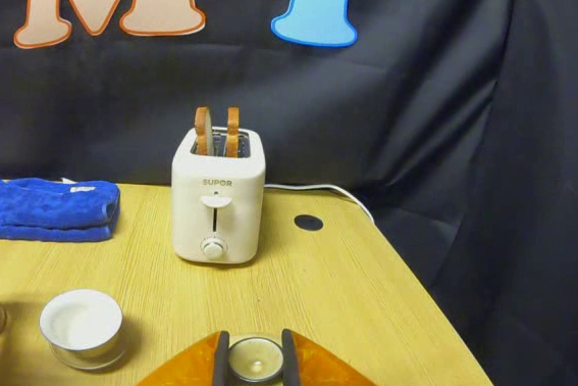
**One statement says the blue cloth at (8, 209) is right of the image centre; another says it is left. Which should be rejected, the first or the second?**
the first

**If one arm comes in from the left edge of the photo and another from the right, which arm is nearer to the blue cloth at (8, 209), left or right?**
left

